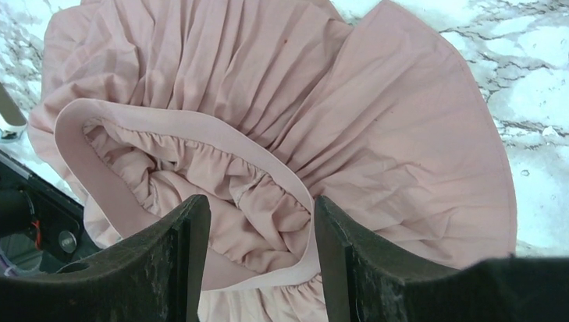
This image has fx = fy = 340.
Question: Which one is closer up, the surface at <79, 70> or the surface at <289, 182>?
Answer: the surface at <289, 182>

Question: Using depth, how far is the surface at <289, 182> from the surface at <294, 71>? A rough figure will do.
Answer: approximately 4 inches

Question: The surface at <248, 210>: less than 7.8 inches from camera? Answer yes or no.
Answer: no

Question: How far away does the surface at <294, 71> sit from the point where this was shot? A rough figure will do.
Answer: approximately 12 inches

